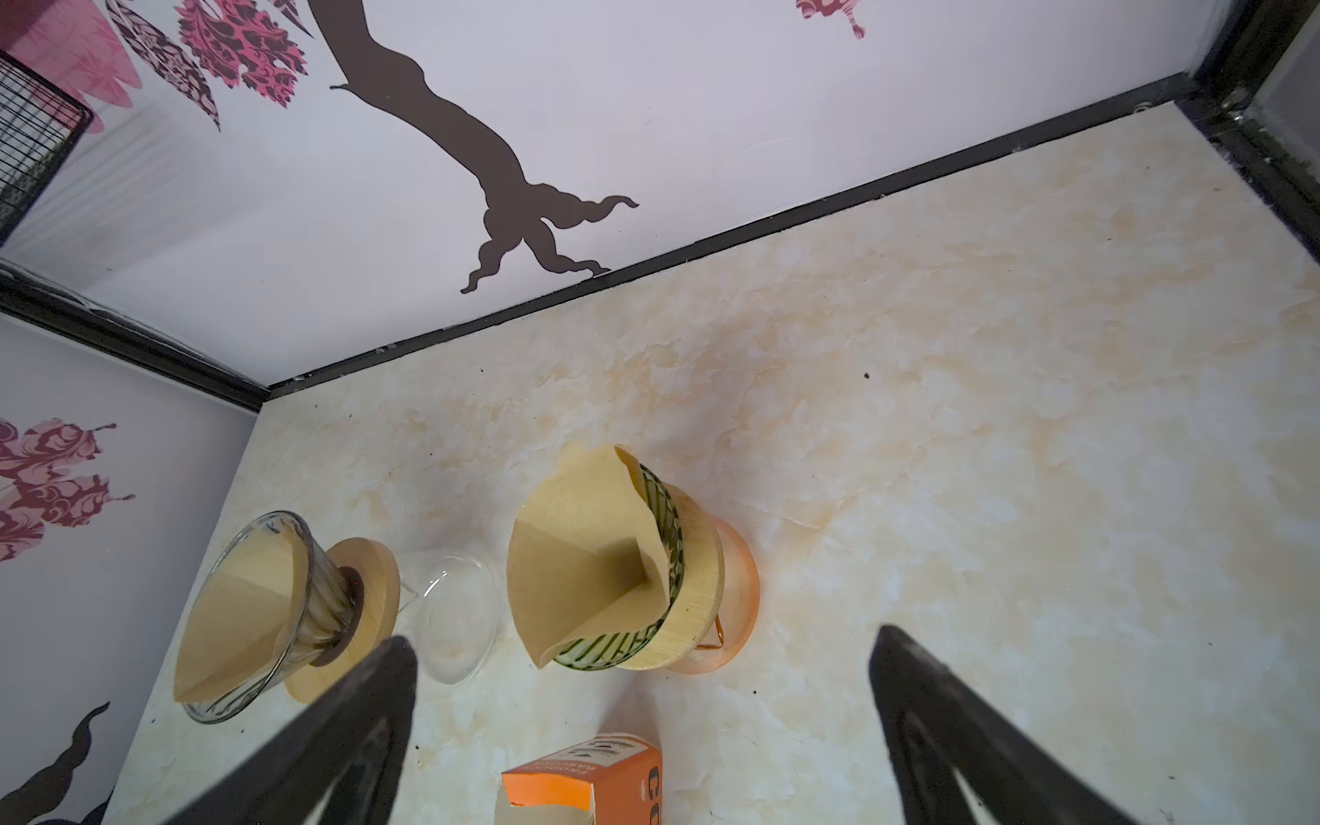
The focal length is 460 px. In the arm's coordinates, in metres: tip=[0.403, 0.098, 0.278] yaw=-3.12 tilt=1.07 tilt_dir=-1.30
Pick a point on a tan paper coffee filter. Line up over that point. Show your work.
Tan paper coffee filter: pixel (588, 559)
Where the gripper would land: (801, 680)
Gap right in the image ~ -0.094 m
Gap up in the image ~ 0.056 m
Image right, in the arm's axes = (cos(yaw), sin(yaw)) = (cos(-3.12), sin(-3.12)) = (-1.000, -0.022)
Image up, in the arm's axes = (-sin(yaw), cos(yaw)) = (0.022, -1.000)
Move = gap right * image right + gap up * image up = -0.094 * (-1.000, -0.022) + 0.056 * (0.022, -1.000) = (0.095, -0.054) m
New position = tip + move = (0.403, 0.098) + (0.095, -0.054) = (0.498, 0.044) m
Length of the move = sqrt(0.095**2 + (-0.054)**2) = 0.109 m
Lined up before moving (within 0.02 m)? 0.109 >= 0.02, so no
